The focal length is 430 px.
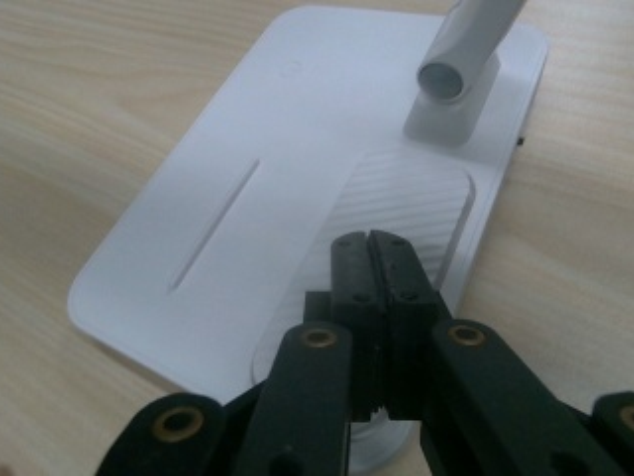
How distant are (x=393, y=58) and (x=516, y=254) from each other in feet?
0.29

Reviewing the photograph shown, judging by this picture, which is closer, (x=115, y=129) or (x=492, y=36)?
(x=492, y=36)

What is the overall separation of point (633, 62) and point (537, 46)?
0.152 feet

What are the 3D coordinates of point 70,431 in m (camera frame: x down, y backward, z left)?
(0.061, -0.136, 0.078)

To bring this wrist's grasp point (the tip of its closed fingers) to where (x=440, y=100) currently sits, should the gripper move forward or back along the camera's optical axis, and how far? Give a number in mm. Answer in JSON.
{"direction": "forward", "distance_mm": 18}

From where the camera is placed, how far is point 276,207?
0.14 metres

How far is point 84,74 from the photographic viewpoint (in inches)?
8.99

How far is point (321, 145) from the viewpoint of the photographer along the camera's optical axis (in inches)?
6.07

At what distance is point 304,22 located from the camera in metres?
0.20

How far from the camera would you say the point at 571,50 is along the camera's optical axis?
0.577 ft

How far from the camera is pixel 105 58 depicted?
0.761 ft

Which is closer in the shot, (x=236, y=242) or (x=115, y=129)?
(x=236, y=242)

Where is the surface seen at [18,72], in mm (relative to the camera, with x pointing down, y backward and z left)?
(-91, -240, 164)

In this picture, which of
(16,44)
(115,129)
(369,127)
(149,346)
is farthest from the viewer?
(16,44)

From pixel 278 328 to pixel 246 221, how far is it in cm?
5.1

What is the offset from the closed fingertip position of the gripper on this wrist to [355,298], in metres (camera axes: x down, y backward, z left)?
(0.002, 0.033, 0.005)

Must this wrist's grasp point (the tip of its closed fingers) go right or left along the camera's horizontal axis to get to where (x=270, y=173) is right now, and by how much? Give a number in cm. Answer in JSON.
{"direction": "left", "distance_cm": 2.8}

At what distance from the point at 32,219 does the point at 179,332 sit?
0.10 m

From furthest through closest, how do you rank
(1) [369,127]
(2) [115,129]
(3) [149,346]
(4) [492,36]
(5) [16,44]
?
(5) [16,44] → (2) [115,129] → (1) [369,127] → (3) [149,346] → (4) [492,36]

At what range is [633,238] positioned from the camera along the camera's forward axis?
0.435 feet

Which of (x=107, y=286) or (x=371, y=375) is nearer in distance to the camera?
(x=371, y=375)

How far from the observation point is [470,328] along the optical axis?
7.1cm

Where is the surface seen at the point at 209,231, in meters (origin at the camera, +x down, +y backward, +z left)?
(-0.002, -0.146, 0.036)

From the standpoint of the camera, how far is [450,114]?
133 mm

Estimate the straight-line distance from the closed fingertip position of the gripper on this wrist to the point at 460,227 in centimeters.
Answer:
3.4

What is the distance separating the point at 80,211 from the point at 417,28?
6.22 inches

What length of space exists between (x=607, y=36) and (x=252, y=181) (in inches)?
6.28
